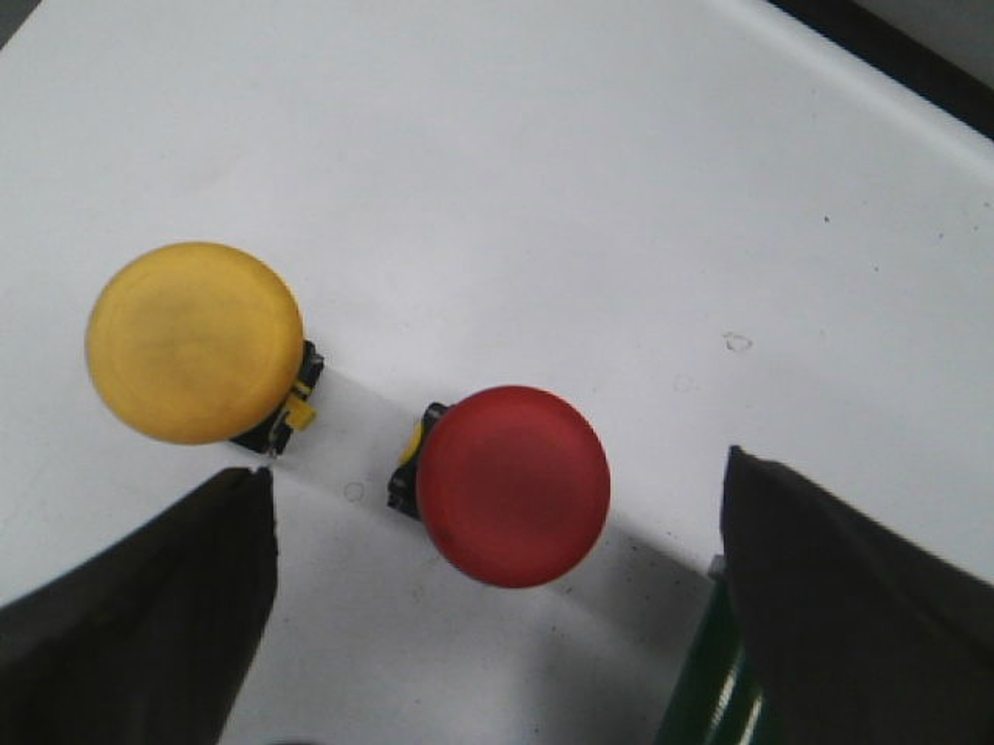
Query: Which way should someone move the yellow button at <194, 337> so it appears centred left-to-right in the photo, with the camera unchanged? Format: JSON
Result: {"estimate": "right"}
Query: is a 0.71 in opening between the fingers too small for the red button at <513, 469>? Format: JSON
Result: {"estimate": true}
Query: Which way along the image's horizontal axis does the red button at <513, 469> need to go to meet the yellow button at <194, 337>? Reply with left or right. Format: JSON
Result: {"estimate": "left"}
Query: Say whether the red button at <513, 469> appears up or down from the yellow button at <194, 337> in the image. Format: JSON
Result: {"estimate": "down"}
